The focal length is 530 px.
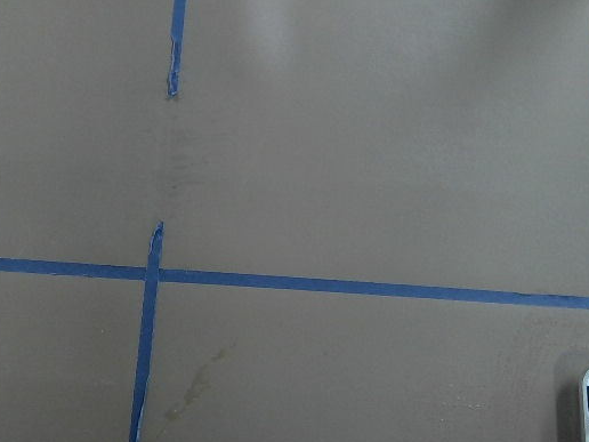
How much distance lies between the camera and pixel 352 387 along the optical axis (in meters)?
0.406

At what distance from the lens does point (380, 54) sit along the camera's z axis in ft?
1.579

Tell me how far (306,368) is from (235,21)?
299mm

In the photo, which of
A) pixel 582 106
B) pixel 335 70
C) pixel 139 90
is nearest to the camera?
pixel 139 90

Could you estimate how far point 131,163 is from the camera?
42.1 cm

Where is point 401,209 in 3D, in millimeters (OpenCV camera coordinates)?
(89, -9, 448)

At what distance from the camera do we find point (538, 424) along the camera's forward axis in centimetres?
42.2

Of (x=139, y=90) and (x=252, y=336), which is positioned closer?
(x=252, y=336)

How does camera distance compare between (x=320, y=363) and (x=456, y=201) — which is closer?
(x=320, y=363)

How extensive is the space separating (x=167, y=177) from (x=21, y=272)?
13.0 cm

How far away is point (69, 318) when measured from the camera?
15.15 inches

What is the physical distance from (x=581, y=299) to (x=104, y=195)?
40.2 centimetres

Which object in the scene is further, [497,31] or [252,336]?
[497,31]

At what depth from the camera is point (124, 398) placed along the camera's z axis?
0.378 meters

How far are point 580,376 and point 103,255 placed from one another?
0.385 m

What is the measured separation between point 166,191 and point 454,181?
0.243 metres

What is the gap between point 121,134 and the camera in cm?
42.5

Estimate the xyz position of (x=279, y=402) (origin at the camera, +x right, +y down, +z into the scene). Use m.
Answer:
(-0.012, 0.136, 0.394)

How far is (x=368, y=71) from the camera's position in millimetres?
475

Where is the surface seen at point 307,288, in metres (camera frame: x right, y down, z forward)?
(0.010, 0.053, 0.419)

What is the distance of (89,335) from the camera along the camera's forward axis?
384 mm

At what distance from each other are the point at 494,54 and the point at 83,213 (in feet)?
1.274

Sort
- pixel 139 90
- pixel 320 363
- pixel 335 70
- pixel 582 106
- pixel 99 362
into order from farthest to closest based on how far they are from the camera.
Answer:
pixel 582 106, pixel 335 70, pixel 139 90, pixel 320 363, pixel 99 362
